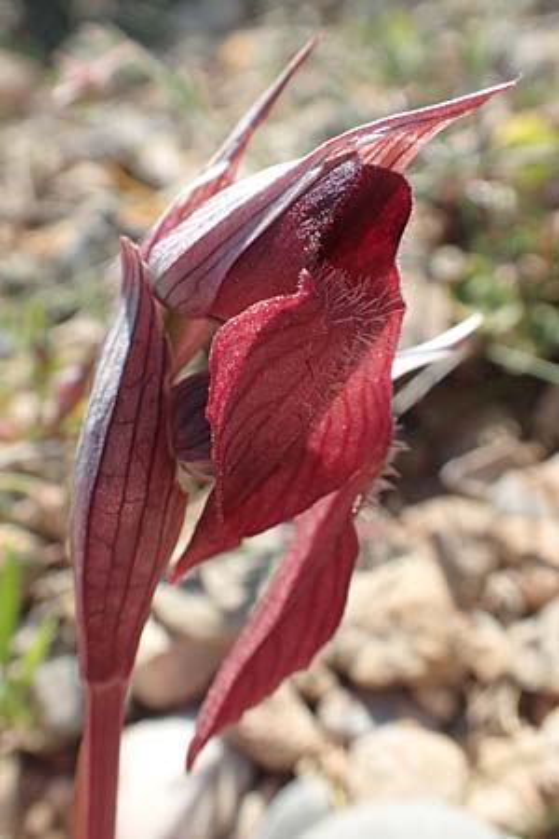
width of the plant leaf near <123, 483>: 10 mm.
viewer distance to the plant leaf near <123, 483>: 173 mm.
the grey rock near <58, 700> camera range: 271 mm.
